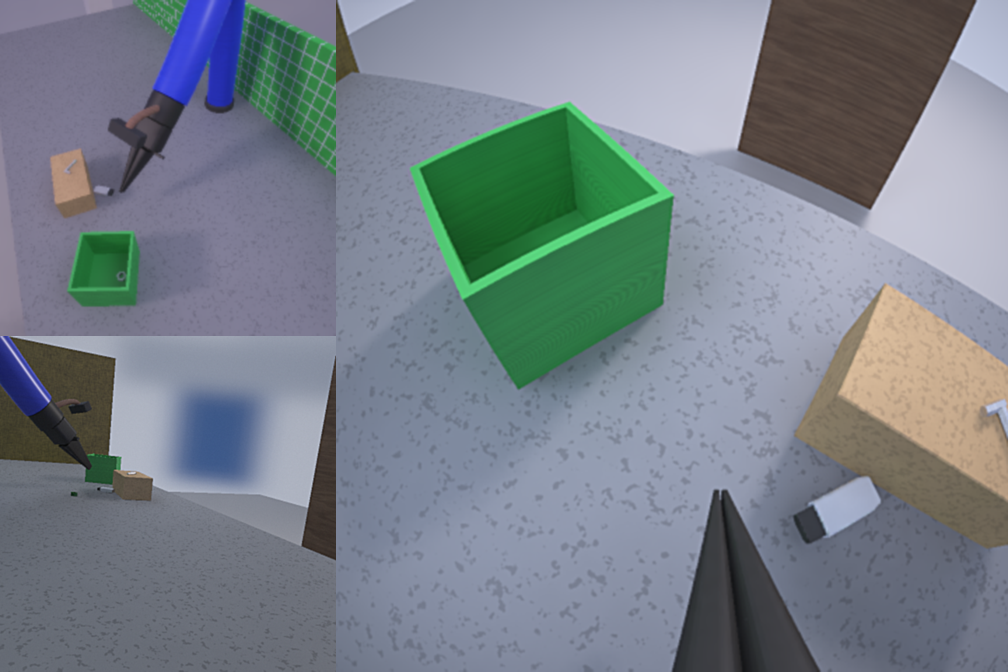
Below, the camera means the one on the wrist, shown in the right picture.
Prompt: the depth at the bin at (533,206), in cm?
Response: 25.4

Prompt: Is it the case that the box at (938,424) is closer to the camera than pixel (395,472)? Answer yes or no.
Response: yes

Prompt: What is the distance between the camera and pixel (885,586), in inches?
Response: 6.8

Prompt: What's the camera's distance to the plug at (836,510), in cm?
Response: 18.4

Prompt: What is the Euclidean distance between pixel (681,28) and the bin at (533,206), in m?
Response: 2.691

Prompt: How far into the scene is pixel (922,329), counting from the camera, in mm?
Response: 183

